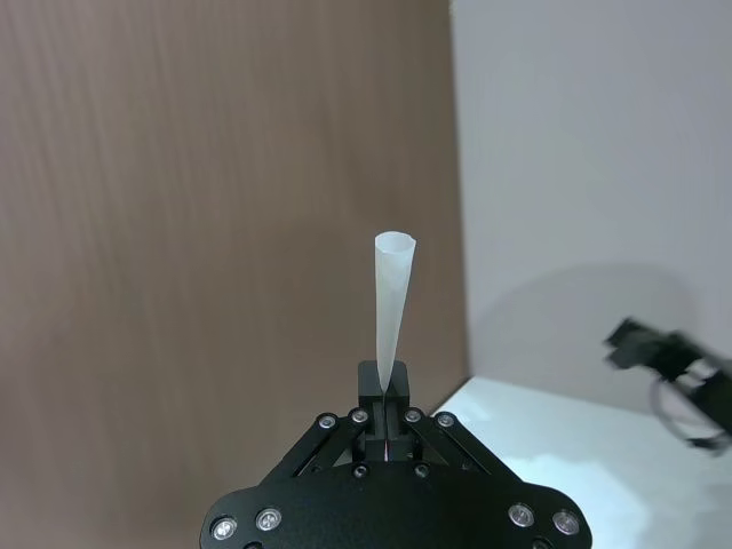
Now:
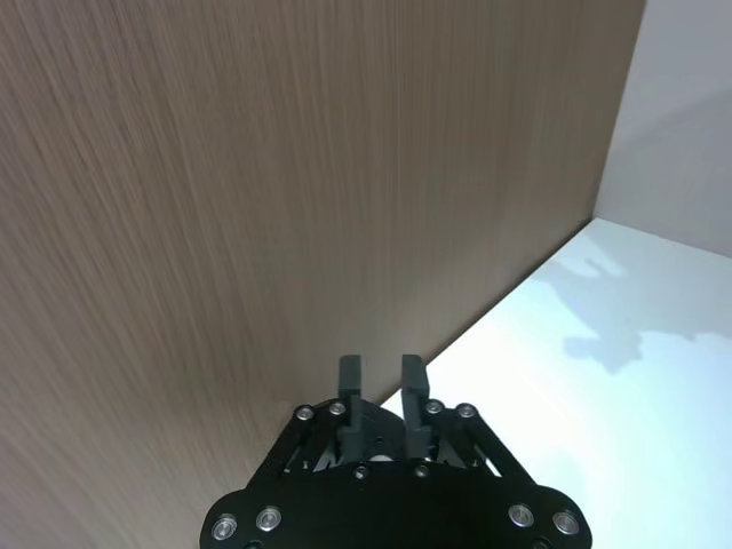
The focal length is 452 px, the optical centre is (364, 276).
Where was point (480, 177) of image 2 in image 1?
[355, 357]
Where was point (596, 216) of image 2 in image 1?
[473, 375]
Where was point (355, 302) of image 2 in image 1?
[266, 451]
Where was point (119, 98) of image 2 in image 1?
[124, 339]
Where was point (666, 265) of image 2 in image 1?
[523, 407]
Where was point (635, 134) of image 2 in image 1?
[481, 313]
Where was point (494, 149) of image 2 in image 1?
[362, 337]
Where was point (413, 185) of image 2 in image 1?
[302, 367]
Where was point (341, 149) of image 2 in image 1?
[248, 350]
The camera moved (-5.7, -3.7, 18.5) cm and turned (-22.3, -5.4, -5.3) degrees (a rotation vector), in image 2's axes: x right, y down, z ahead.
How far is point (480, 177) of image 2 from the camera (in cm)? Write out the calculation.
In image 1: (355, 357)
Lens distortion: small
With the camera's turn undone = (355, 357) rotated by (22.3, 5.4, 5.3) degrees = (399, 180)
Parallax in x = 399 - 480 = -81 px
Pixels from centre = 399 - 364 = 35 px
Depth = (focal length · move right - pixels from centre · move ahead) / parallax = (452 · (-5.7) - 35 · 18.5) / (-81) = (-2576.4 - 647.5) / (-81) = -3223.9 / (-81) = 39.8 cm
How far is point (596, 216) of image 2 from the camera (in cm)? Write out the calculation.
In image 1: (473, 375)
Lens distortion: small
With the camera's turn undone = (473, 375) rotated by (22.3, 5.4, 5.3) degrees = (516, 209)
Parallax in x = 516 - 596 = -80 px
Pixels from centre = 516 - 364 = 152 px
Depth = (focal length · move right - pixels from centre · move ahead) / parallax = (452 · (-5.7) - 152 · 18.5) / (-80) = (-2576.4 - 2812) / (-80) = -5388.4 / (-80) = 67.4 cm
